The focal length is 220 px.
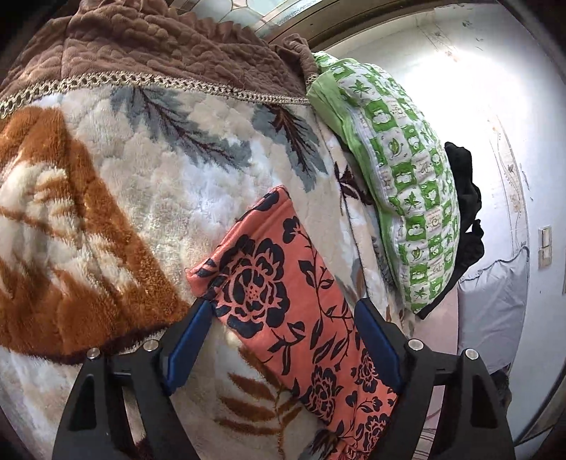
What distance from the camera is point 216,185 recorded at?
5.60 inches

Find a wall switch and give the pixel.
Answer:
(546,251)

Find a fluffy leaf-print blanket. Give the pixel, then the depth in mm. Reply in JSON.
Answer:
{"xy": [149, 198], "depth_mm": 100}

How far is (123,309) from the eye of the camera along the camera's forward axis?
77 mm

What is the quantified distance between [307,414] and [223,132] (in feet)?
0.856

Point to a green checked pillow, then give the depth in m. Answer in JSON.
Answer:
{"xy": [407, 177], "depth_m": 0.279}

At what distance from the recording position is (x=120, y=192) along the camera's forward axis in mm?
86

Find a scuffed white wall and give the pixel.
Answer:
[460, 71]

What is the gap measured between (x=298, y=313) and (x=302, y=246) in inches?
2.38

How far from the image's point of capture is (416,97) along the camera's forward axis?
0.553 meters

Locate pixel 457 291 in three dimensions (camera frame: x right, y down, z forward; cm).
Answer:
(60.3, 16.6, 55.3)

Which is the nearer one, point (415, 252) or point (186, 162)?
point (186, 162)

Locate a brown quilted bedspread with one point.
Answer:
(149, 46)

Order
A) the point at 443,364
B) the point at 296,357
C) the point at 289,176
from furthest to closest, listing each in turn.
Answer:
the point at 289,176, the point at 296,357, the point at 443,364

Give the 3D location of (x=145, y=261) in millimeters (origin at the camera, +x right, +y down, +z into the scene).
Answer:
(-68, 9, 92)

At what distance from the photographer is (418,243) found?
320mm

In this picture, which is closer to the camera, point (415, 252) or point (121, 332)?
point (121, 332)

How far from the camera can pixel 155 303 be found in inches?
3.60

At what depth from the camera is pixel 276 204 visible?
0.173 metres

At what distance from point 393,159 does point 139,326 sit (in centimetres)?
33.5

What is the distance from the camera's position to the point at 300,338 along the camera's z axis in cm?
16.7

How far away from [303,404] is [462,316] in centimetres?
73.8
